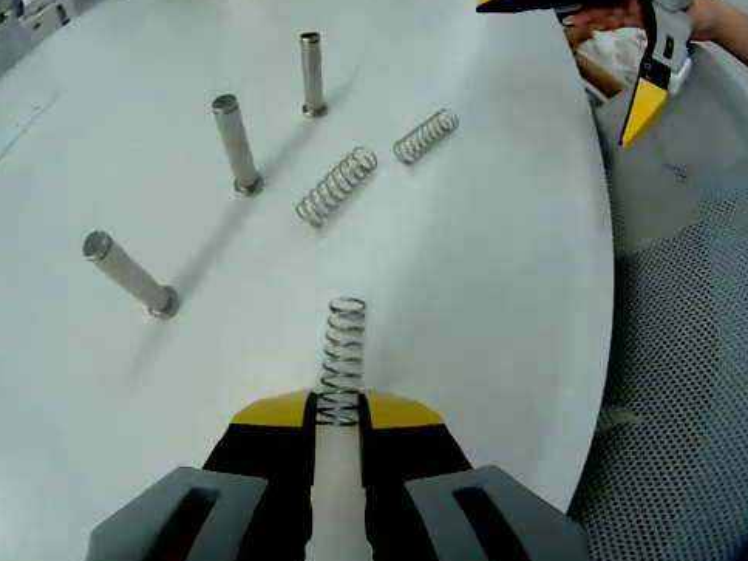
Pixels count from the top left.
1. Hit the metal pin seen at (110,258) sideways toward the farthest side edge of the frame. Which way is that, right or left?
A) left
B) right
B)
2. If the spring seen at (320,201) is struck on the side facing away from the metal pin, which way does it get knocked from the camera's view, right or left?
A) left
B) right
A)
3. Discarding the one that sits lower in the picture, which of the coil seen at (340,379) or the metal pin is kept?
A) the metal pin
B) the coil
A)
